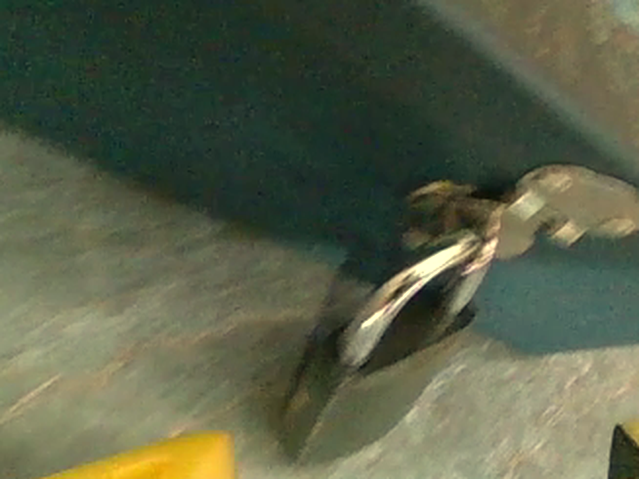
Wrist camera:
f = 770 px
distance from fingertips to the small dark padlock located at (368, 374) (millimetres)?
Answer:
about 27 mm
